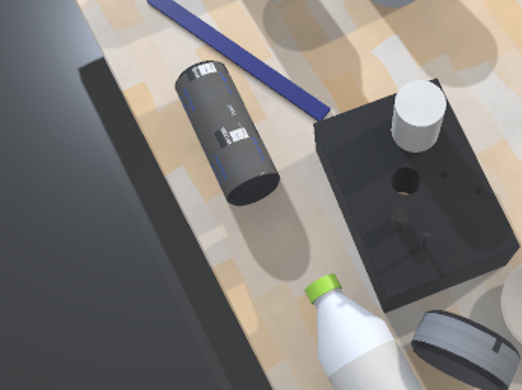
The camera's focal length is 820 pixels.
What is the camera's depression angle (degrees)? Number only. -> 71
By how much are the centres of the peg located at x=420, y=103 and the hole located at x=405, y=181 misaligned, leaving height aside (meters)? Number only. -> 0.048
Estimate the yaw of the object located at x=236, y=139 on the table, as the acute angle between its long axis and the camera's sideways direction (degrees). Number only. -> 66
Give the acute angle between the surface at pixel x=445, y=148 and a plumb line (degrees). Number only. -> 90
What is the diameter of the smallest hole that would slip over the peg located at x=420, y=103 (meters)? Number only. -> 0.041
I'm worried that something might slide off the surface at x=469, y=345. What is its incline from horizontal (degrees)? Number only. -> 2
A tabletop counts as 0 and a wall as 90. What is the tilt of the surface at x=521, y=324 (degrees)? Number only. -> 39
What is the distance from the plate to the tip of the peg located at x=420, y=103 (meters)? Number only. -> 0.057
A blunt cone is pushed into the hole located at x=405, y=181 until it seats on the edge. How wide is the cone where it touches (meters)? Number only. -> 0.025
